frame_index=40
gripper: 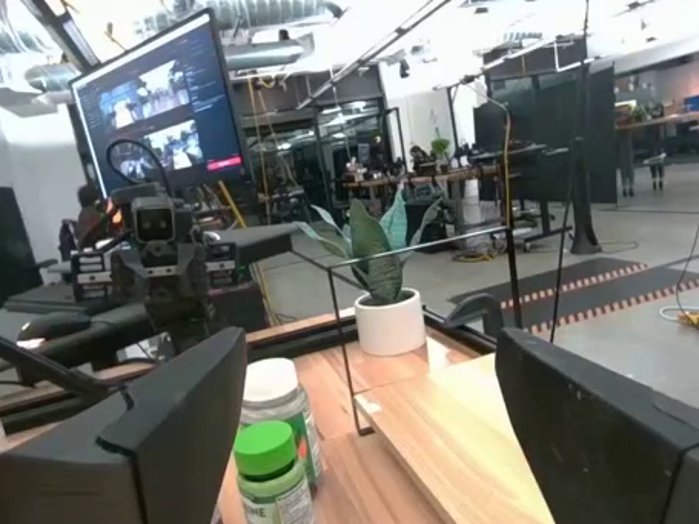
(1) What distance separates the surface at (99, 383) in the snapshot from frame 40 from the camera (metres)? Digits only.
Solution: 0.69
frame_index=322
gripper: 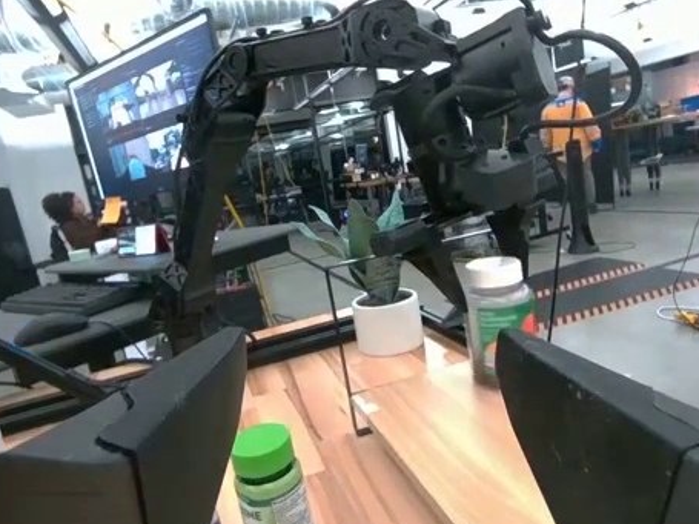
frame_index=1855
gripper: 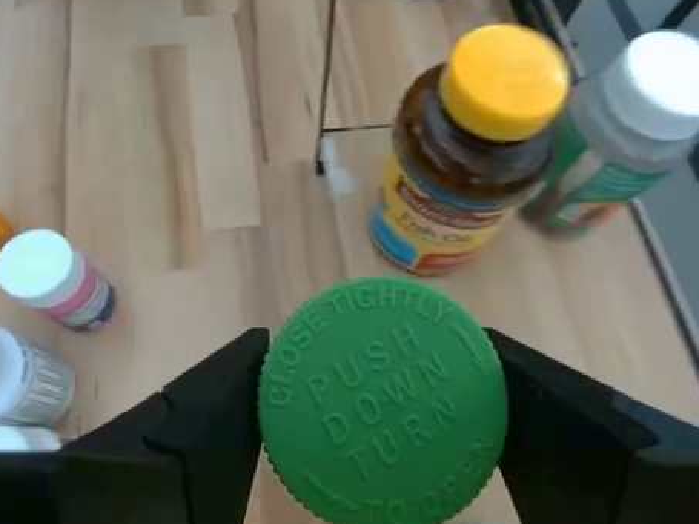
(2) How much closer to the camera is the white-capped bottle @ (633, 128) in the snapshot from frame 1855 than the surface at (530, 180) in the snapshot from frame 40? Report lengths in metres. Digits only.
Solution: 3.44
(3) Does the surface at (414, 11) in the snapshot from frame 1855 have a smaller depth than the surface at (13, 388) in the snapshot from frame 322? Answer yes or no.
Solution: Yes
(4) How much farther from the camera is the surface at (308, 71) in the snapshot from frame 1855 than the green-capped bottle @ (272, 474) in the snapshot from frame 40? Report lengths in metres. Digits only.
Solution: 0.08
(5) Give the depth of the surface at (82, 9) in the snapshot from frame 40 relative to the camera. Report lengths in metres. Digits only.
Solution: 3.63
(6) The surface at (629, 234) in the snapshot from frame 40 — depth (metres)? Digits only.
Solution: 4.05
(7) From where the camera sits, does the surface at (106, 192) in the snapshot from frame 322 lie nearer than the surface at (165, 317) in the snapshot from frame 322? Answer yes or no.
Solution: No
